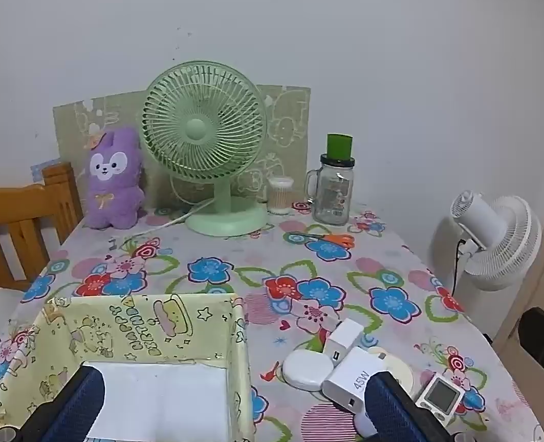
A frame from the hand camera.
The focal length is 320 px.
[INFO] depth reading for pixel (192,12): 56.4 cm
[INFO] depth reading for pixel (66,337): 25.3 cm
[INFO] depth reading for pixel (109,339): 27.0 cm
